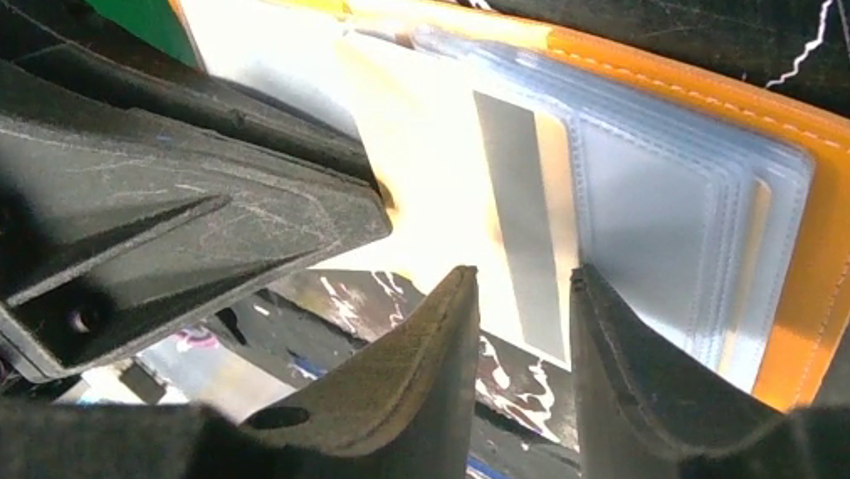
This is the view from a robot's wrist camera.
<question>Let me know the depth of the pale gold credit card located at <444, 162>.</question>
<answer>Approx. 147mm.</answer>
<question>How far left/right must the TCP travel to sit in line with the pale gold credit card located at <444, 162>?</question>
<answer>Left: 16mm.</answer>
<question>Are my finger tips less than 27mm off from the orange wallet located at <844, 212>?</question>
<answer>Nope.</answer>
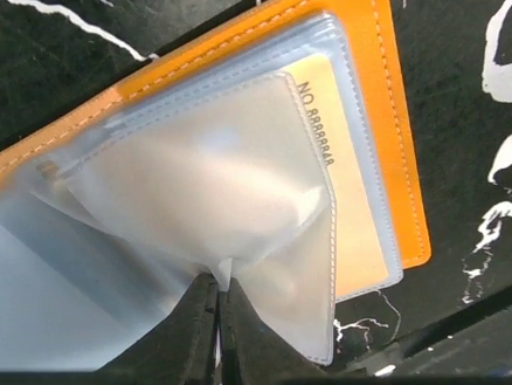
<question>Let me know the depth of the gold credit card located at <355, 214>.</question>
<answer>Approx. 138mm.</answer>
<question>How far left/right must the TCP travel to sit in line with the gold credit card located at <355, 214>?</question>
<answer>Right: 38mm.</answer>
